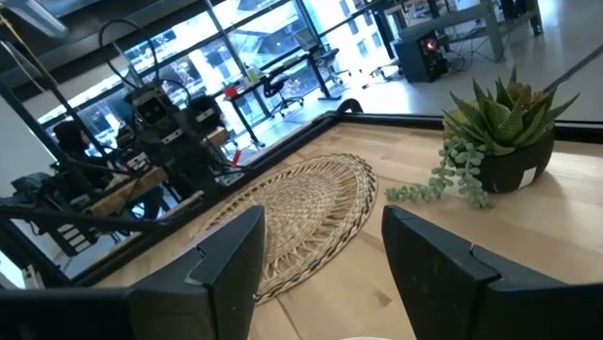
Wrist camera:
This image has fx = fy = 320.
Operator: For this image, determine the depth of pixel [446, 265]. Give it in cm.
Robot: approx. 6.9 centimeters
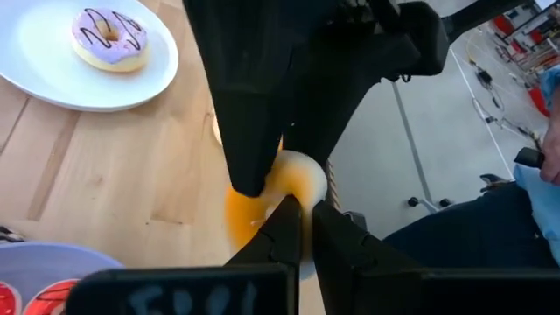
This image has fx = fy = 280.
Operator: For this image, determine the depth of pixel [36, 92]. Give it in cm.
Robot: approx. 27.8 centimeters
